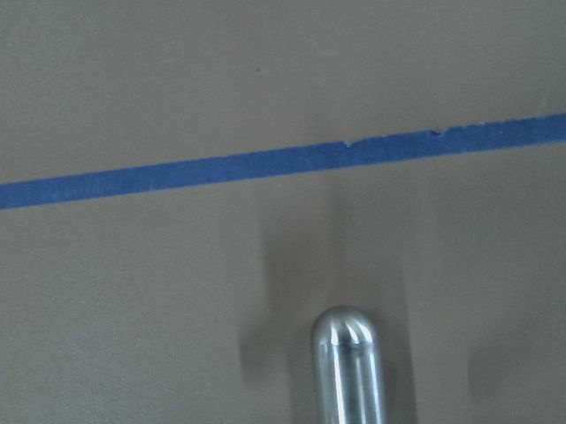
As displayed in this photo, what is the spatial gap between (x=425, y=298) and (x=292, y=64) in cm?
10.1

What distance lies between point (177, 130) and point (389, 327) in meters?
0.111

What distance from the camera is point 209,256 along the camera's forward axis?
0.527ft

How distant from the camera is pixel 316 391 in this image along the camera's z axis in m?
0.156

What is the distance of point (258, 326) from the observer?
163mm

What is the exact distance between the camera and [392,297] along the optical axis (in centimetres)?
15.8

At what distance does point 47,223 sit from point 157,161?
0.052 meters

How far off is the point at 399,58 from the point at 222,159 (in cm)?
7.4

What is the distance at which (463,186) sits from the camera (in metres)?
0.152

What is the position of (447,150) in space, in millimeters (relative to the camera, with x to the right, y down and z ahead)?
(60, -23, 151)

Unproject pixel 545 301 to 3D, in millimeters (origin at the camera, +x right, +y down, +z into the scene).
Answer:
(99, 33, 155)

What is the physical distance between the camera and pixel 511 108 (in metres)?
0.148

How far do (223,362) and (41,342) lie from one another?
76 mm

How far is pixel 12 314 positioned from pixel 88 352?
0.115 ft

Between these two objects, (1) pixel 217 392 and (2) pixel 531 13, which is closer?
(2) pixel 531 13

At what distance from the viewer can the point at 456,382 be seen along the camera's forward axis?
0.161 metres

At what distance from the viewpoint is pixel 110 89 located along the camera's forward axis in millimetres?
155

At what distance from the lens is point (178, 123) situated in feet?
0.509

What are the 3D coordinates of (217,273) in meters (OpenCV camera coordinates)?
(-0.026, 0.023, 0.161)
